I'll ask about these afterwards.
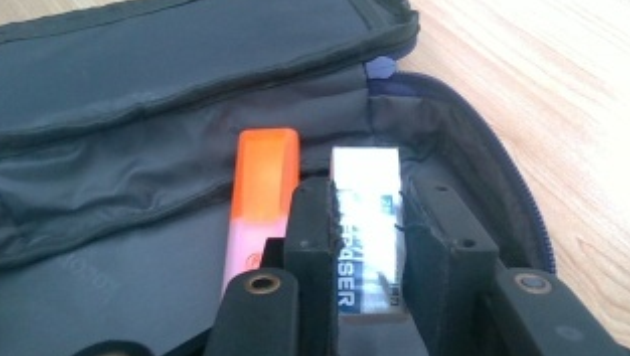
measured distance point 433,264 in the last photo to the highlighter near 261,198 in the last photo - 0.088 m
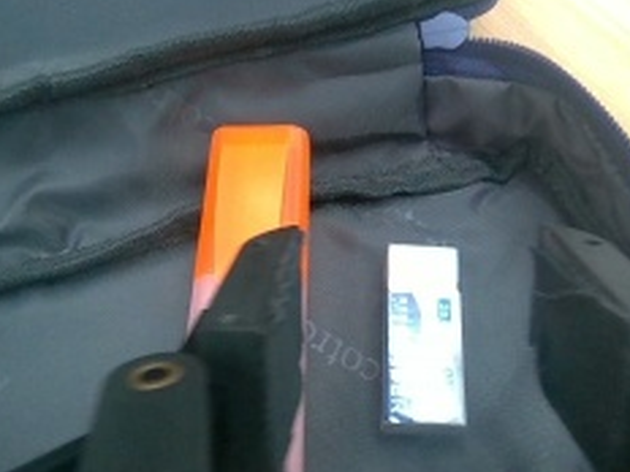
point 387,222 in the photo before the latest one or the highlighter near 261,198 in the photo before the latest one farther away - the highlighter near 261,198 in the photo before the latest one
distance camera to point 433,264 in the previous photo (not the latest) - 0.079 m
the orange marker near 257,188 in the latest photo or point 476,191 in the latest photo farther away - point 476,191 in the latest photo
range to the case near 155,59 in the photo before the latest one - 0.196 m
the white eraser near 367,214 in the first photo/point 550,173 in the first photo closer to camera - the white eraser near 367,214 in the first photo
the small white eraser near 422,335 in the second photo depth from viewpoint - 0.131 m
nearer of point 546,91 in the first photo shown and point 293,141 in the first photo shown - point 293,141 in the first photo shown
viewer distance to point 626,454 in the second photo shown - 0.071 m
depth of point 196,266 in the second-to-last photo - 0.167 m
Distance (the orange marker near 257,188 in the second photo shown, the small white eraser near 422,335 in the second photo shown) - 0.049 m
